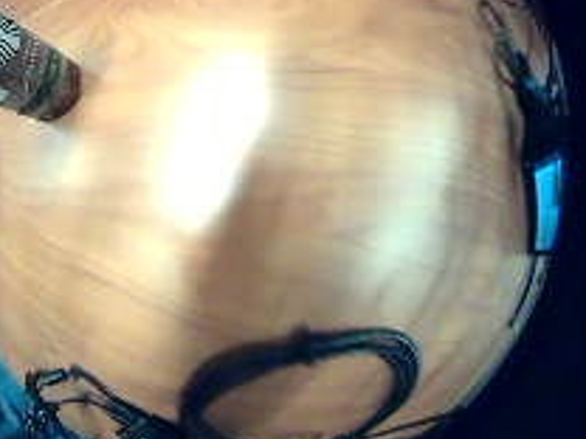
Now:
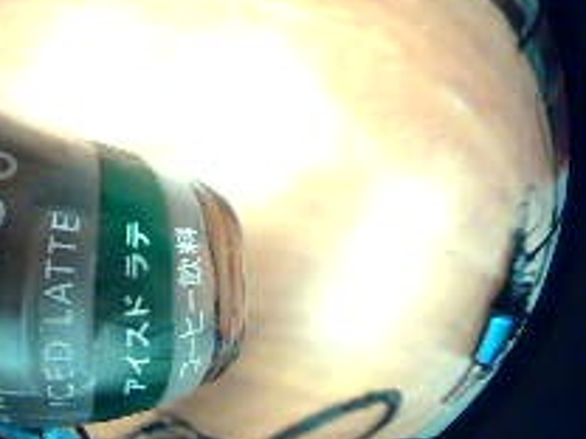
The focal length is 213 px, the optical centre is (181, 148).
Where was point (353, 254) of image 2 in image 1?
[126, 124]
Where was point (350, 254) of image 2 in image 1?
[123, 125]
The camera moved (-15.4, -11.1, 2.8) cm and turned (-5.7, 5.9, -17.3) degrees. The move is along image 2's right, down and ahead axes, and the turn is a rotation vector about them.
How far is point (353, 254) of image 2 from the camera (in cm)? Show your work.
Same point in image 1: (126, 124)
Lens distortion: too large to triangulate
Depth by eye ~ 10.4 cm
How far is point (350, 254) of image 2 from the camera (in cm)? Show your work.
Same point in image 1: (123, 125)
Lens distortion: too large to triangulate
Depth by eye ~ 10.4 cm
